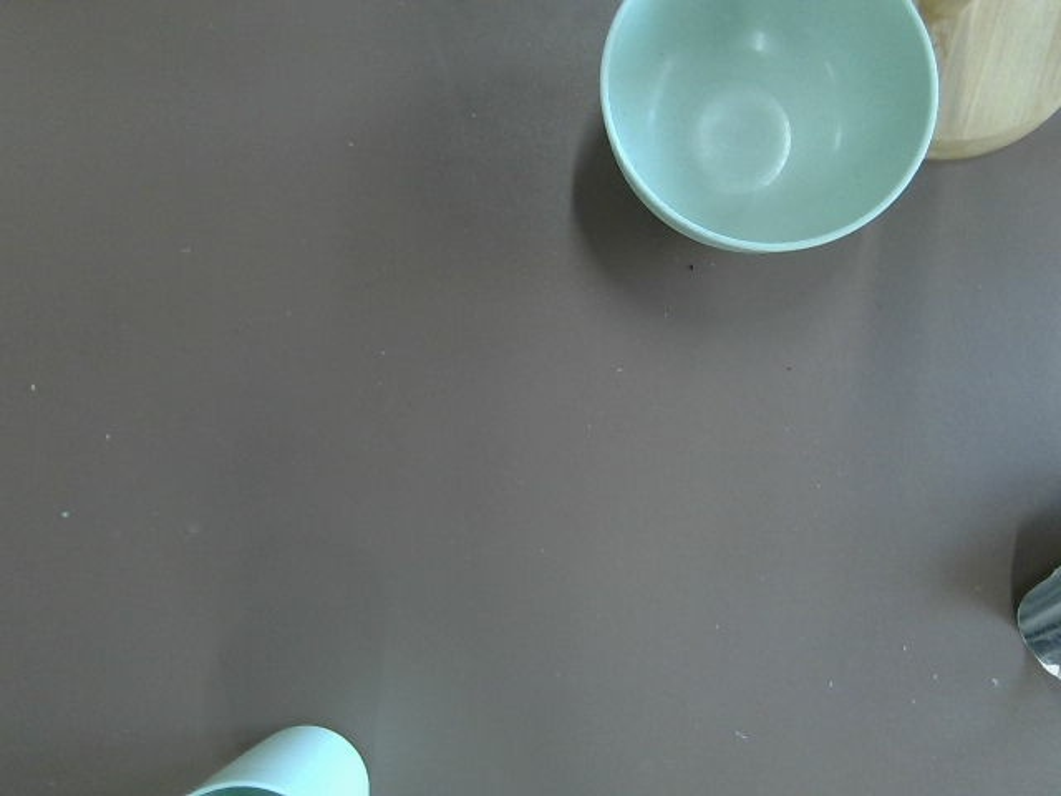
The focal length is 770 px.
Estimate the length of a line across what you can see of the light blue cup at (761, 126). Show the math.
True size ≈ 13.0 cm
Edge pixels: (605, 126), (932, 126)
Size in the image = 932 − 605 = 327 px
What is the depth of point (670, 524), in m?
0.35
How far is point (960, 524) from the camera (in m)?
0.35
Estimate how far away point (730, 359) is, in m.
0.36
